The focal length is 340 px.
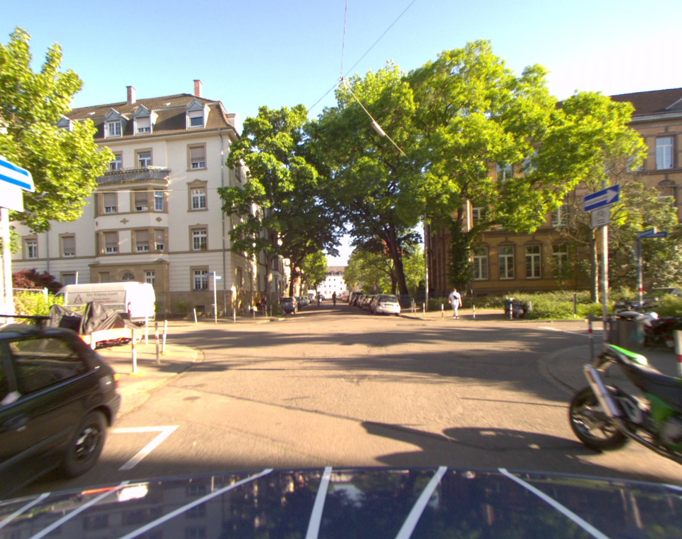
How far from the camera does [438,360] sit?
26.3 feet

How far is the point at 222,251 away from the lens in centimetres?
2562

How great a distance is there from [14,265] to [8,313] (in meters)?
25.3

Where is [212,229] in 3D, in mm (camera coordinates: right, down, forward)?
(-9867, -3005, 25895)

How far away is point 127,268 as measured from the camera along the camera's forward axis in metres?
25.9

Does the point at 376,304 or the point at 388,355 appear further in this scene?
the point at 376,304

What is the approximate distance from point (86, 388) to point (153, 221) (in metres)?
26.4

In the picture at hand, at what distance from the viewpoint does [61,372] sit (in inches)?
110

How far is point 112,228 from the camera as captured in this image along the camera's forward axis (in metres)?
26.2

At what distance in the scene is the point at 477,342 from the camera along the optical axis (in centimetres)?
1046

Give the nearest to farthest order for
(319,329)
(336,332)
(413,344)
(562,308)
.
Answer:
1. (413,344)
2. (336,332)
3. (319,329)
4. (562,308)

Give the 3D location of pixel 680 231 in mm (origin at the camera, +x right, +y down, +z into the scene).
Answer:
(22794, -2488, 23942)

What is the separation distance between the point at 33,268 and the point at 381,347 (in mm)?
32765

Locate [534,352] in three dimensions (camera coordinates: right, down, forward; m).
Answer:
(5.01, 2.17, 8.83)

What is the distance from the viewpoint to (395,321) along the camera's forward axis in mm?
19176

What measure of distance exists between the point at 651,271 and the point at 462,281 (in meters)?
12.2

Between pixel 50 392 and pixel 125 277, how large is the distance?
2787 cm

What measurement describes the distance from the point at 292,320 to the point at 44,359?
20804 mm

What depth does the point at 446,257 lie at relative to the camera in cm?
3370

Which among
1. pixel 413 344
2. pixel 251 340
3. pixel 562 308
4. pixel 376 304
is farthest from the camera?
pixel 376 304

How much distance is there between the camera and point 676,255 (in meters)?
23.7

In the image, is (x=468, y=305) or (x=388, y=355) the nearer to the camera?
(x=388, y=355)

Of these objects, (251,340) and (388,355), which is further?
(251,340)
